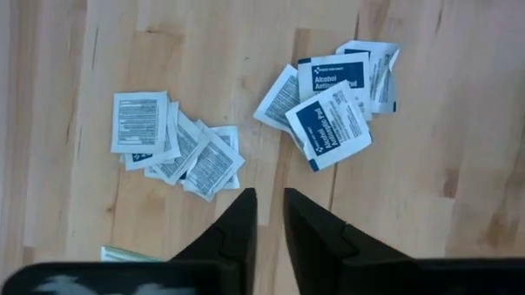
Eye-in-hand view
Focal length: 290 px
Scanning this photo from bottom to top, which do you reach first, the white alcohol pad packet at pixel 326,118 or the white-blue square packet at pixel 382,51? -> the white alcohol pad packet
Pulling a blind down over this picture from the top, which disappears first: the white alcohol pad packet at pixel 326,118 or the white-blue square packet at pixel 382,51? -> the white-blue square packet
